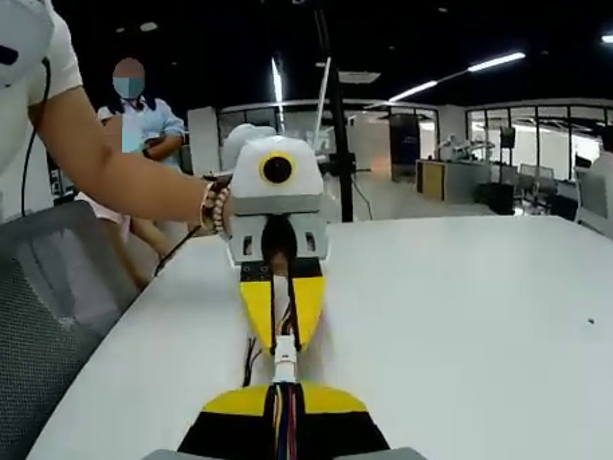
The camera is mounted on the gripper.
Which is closer: pixel (175, 428), pixel (306, 170)?
Answer:
pixel (175, 428)
Is pixel (134, 294) more distant from the camera than 30 in? (yes/no)
Answer:
no
Depth order question: does pixel (443, 307) come after pixel (315, 225) going away from the camera? (yes/no)
Answer:
yes
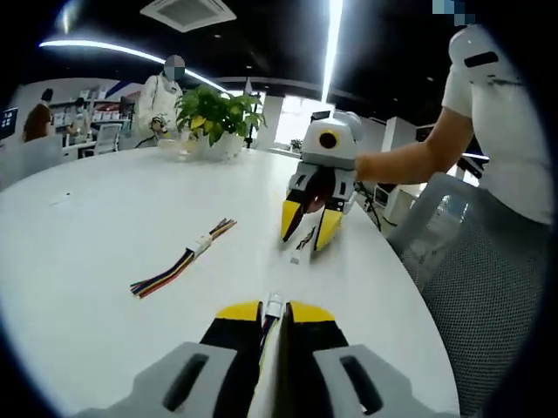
Which is closer: pixel (256, 70), pixel (234, 344)?
Answer:
pixel (234, 344)
Is pixel (420, 156) more distant from the camera than 30 in? (yes/no)
Answer:
no
Depth order question: does pixel (167, 161) come after pixel (290, 86) going away from the camera? (yes/no)
Answer:
no
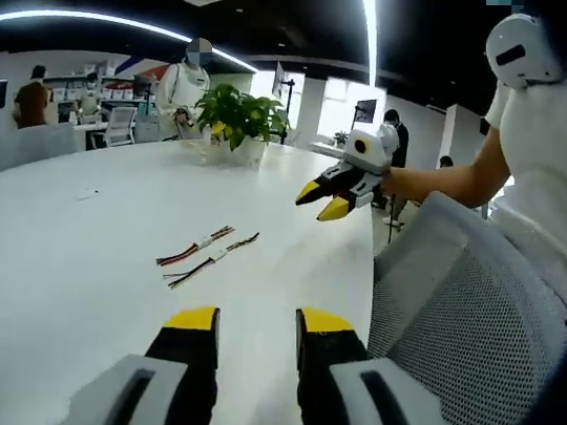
Which is closer: pixel (292, 148), pixel (276, 55)?
Answer:
pixel (292, 148)
Is pixel (164, 252) more distant from the camera than 5 in? (yes/no)
Answer:
yes
Depth order question: does pixel (311, 225) come after pixel (402, 55) going away from the camera? (yes/no)
Answer:
no
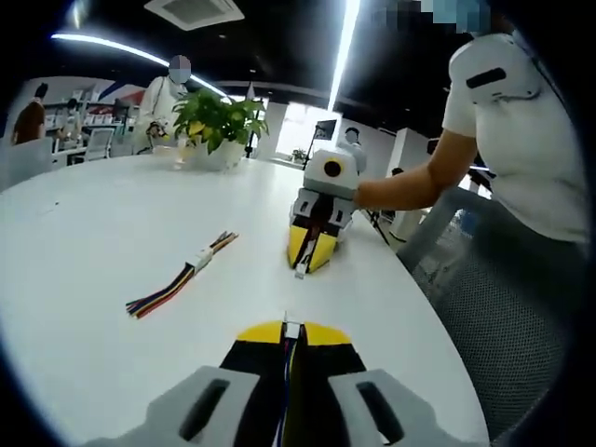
Which is closer: pixel (152, 298), pixel (251, 187)?
Answer:
pixel (152, 298)
Is pixel (347, 66) more distant from the camera than 42 in? (yes/no)
Answer:
yes
Depth order question: does pixel (300, 368) come after pixel (267, 180) going away from the camera? (yes/no)
Answer:
no
